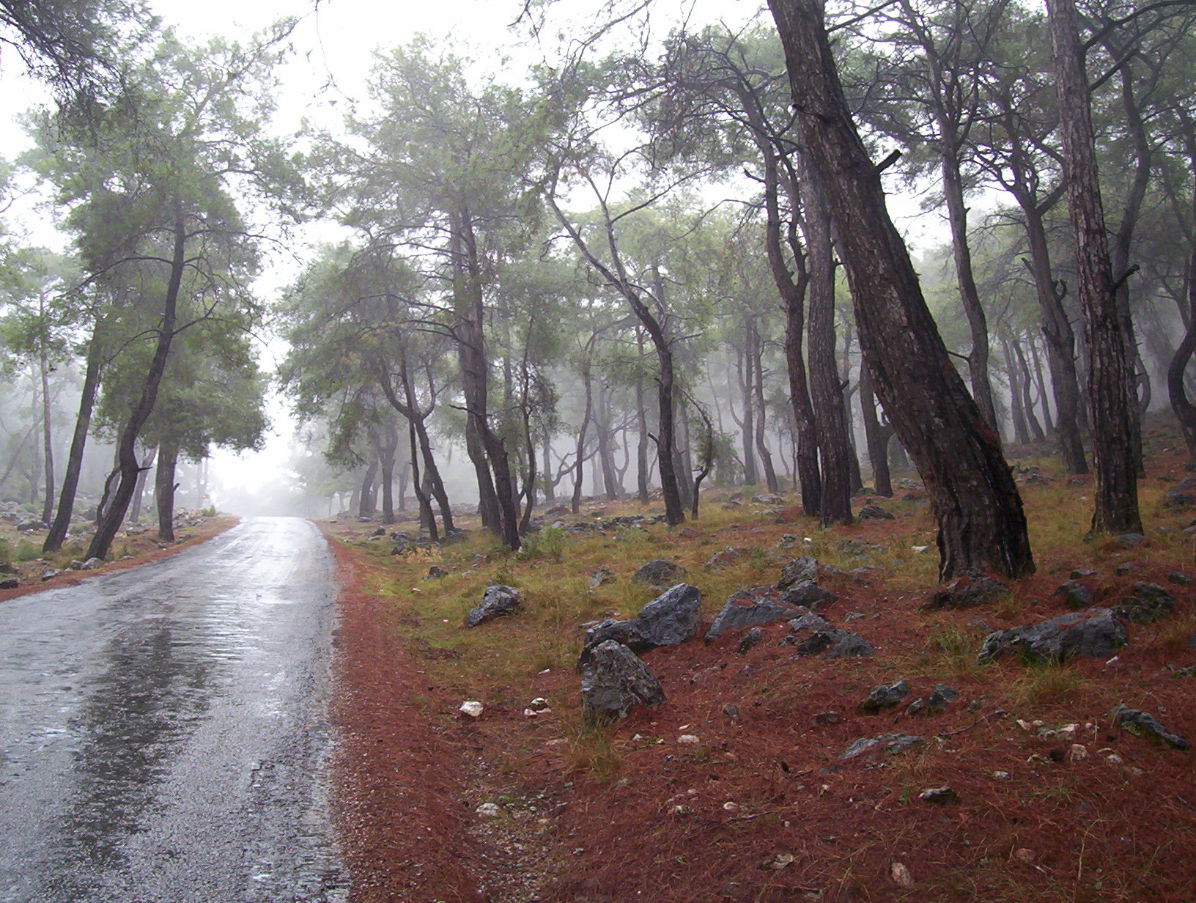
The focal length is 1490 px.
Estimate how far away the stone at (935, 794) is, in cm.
575.0
